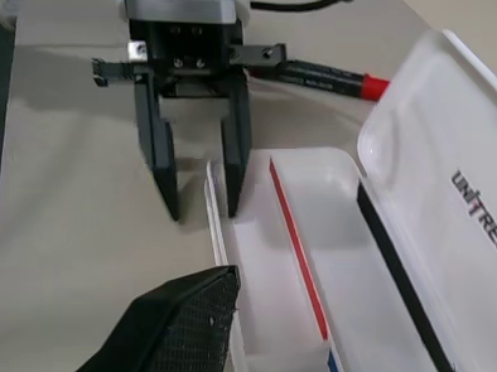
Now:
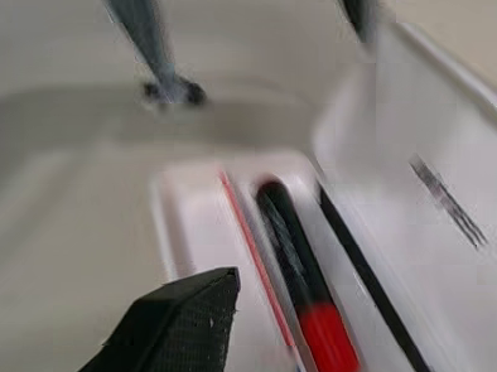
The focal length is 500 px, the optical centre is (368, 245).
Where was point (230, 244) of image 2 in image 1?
[274, 229]
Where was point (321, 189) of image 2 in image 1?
[360, 186]
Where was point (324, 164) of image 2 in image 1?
[367, 164]
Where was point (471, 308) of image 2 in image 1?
[495, 315]
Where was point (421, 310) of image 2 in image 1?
[448, 312]
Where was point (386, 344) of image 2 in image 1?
[411, 340]
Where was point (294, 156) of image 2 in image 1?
[337, 154]
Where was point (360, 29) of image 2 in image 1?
moved
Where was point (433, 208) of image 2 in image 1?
[468, 218]
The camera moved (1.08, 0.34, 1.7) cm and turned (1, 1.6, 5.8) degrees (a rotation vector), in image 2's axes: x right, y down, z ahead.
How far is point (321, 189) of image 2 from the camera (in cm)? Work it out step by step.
Same point in image 1: (360, 186)
Lens distortion: small
Corrected for the turn = (360, 186) rotated by (-1, -1.6, -5.8) degrees = (341, 197)
Shift in x = 341 − 321 = 20 px
Pixels from centre = 341 − 368 = -27 px
Depth = (focal length × move right − pixels from centre × move ahead) ÷ shift = (500 × 1.08 − (-27) × 1.7) ÷ 20 = (540 − (-45.9)) ÷ 20 = 585.9 ÷ 20 = 29.3 cm
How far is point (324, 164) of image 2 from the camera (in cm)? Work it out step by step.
Same point in image 1: (367, 164)
Lens distortion: small
Corrected for the turn = (367, 164) rotated by (-1, -1.6, -5.8) degrees = (345, 174)
Shift in x = 345 − 324 = 21 px
Pixels from centre = 345 − 368 = -23 px
Depth = (focal length × move right − pixels from centre × move ahead) ÷ shift = (500 × 1.08 − (-23) × 1.7) ÷ 21 = (540 − (-39.1)) ÷ 21 = 579.1 ÷ 21 = 27.6 cm
